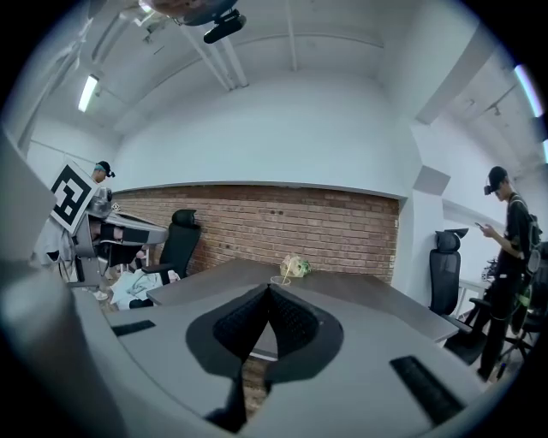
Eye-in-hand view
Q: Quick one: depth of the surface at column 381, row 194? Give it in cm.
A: 85.0
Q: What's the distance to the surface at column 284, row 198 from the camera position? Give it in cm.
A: 107.6
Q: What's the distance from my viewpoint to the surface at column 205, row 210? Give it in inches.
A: 47.9
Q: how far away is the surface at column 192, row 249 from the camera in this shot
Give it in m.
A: 0.946
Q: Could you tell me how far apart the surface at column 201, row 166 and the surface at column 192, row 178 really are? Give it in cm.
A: 15.2
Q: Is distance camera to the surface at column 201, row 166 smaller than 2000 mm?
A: yes
